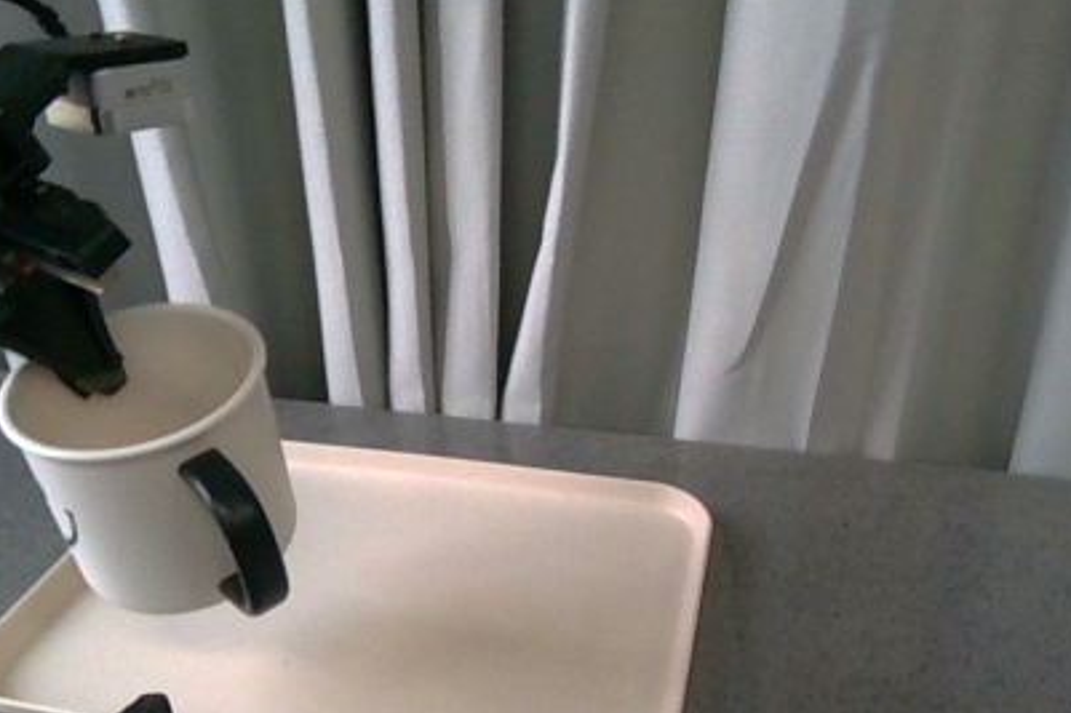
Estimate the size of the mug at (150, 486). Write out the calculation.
Physical size: about 11.7 cm
Endpoints: (117, 313), (174, 609)
Size in the image = sqrt((174 - 117)^2 + (609 - 313)^2) = 301 px
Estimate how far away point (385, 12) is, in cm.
52.1
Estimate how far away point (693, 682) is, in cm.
46.4
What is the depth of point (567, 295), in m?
0.609
